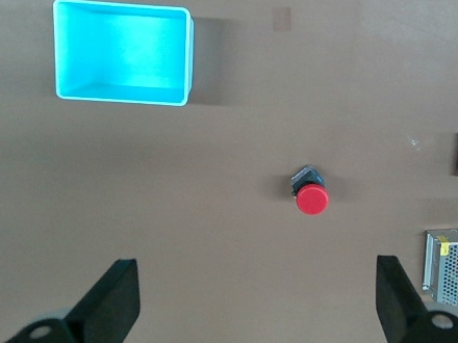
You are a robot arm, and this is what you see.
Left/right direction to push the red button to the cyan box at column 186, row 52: left.
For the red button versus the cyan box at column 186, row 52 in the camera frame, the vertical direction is down.
